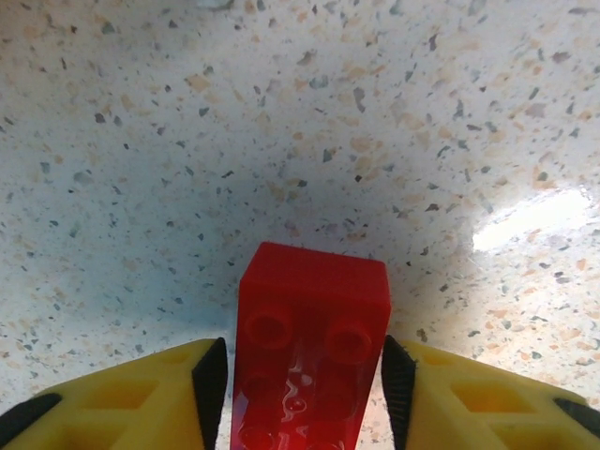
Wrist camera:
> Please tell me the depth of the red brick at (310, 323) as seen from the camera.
About 7.7 centimetres
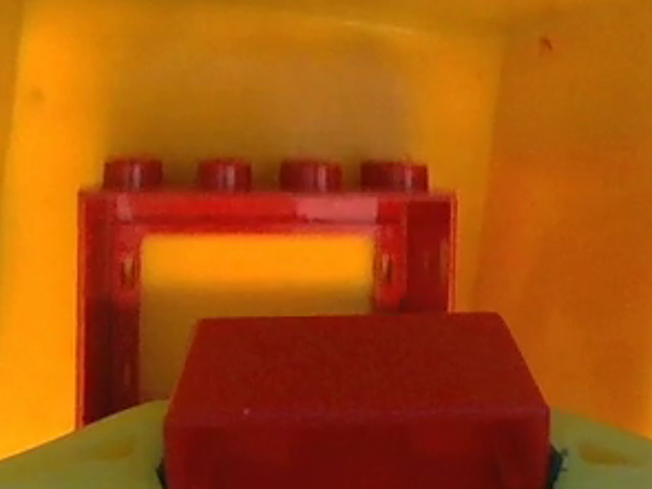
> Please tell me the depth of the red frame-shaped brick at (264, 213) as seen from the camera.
About 15.1 centimetres
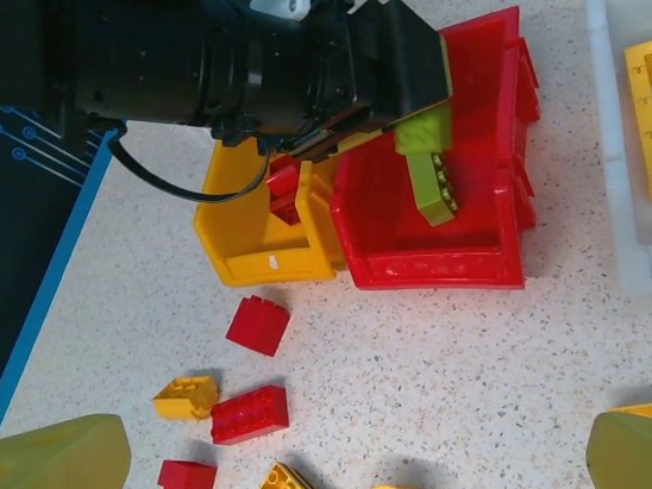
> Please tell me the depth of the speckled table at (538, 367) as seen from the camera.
About 27.7 centimetres
